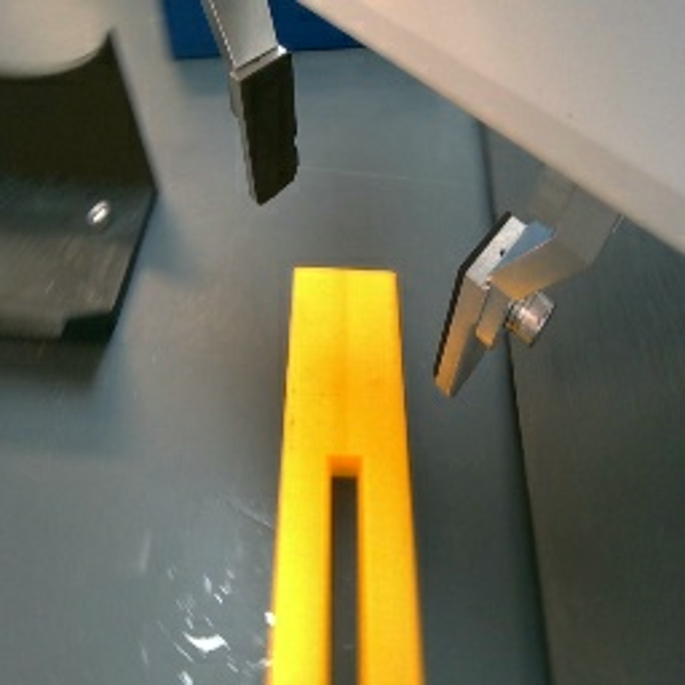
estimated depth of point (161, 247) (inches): 9.5
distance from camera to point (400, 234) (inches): 9.9
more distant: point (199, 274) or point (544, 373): point (199, 274)
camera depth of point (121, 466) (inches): 7.4
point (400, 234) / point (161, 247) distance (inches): 5.5
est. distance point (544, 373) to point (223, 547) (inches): 6.1
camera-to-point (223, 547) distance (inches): 6.9
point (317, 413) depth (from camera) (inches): 7.1
